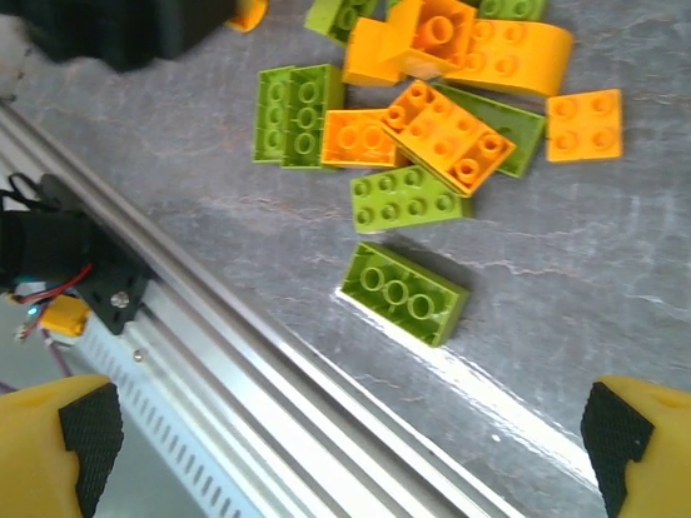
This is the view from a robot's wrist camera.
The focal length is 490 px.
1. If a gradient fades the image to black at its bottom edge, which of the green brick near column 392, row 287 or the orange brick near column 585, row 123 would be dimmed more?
The green brick
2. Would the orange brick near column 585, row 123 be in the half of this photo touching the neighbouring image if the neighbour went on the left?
No
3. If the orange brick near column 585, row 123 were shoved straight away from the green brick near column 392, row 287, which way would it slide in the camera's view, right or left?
Right
